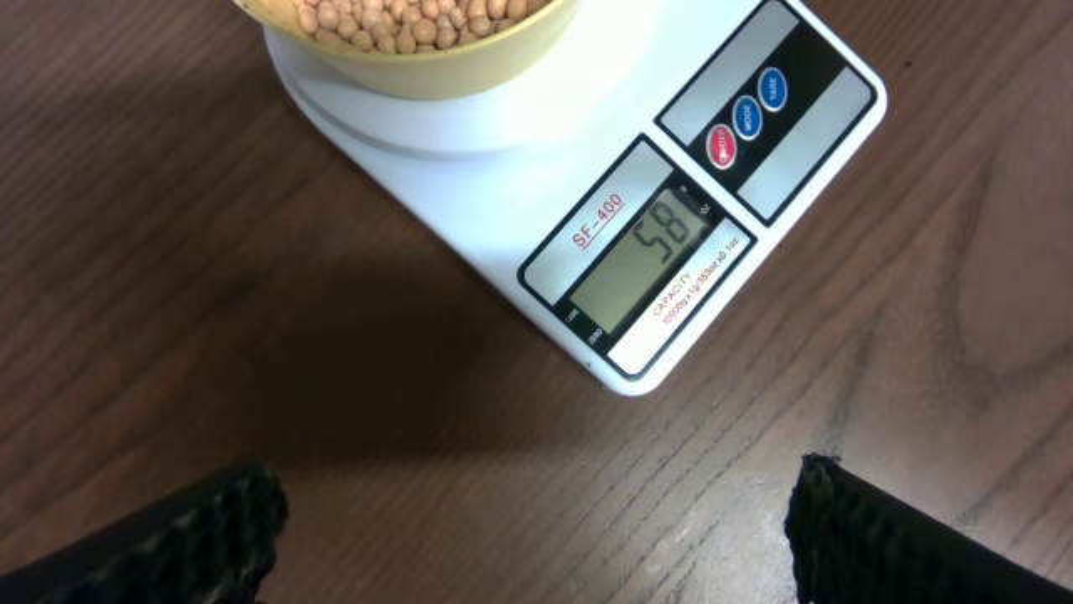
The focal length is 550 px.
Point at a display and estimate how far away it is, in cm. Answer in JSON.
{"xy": [668, 227], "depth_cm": 18.3}
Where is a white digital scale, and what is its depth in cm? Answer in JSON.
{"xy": [612, 178], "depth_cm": 18.3}
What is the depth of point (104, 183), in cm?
19.8
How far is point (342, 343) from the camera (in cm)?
18.8
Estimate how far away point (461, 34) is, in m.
0.157
